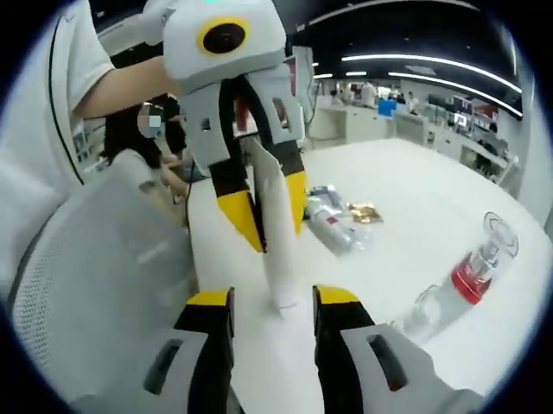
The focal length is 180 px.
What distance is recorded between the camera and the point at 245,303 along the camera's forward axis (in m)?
0.215

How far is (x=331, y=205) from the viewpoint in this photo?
0.373m

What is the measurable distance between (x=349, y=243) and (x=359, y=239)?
4.4 cm

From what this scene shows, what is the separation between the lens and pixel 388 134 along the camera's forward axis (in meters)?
1.934

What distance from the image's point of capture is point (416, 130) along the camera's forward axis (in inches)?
51.77

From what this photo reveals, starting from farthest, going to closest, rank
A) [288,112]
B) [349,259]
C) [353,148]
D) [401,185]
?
[353,148] > [401,185] > [349,259] > [288,112]

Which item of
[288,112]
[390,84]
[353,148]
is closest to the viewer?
[288,112]

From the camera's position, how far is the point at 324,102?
300.5 cm

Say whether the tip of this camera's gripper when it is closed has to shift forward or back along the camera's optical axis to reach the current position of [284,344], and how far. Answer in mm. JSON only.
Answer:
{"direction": "forward", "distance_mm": 35}

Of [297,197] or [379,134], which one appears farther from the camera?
[379,134]

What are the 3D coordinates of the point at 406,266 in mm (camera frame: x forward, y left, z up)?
(219, -207, -90)

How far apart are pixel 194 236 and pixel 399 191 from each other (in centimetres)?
49.8

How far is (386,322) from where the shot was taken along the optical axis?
159 millimetres

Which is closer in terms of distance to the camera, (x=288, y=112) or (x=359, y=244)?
(x=288, y=112)

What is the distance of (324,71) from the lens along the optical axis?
3995 mm

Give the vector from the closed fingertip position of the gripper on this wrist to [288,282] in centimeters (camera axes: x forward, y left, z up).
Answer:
(1.6, -0.1, -0.7)

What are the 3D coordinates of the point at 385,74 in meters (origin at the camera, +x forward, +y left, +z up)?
(3.303, -3.095, 3.672)

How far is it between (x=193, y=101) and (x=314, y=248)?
0.257 metres

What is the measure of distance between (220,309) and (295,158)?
0.335 ft

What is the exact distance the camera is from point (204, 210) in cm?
41.7

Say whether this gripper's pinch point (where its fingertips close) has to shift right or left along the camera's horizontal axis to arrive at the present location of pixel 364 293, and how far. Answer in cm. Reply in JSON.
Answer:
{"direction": "right", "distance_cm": 10.9}

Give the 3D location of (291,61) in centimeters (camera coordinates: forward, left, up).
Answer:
(48.6, -6.5, 51.0)

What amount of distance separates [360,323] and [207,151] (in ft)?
0.425

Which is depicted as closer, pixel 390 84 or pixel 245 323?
pixel 245 323

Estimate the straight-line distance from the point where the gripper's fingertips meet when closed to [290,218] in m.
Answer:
0.050

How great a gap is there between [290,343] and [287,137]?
0.671 ft

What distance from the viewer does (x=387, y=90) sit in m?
3.537
